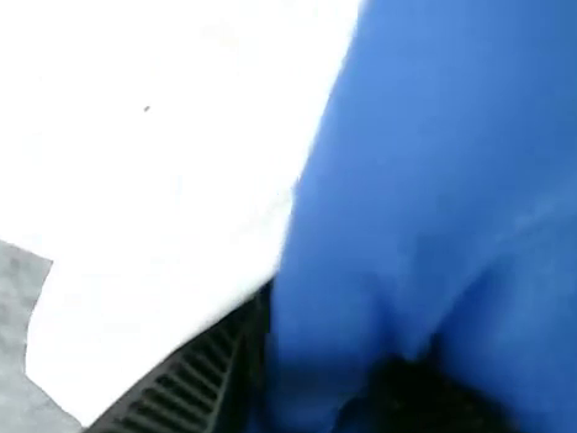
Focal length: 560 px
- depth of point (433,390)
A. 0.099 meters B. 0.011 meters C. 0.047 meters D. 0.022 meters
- A
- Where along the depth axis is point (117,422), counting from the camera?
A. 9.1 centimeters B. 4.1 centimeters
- A
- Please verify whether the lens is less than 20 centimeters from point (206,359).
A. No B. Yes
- B
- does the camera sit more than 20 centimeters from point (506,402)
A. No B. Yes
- A
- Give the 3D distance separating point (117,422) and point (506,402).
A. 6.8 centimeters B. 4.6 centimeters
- A
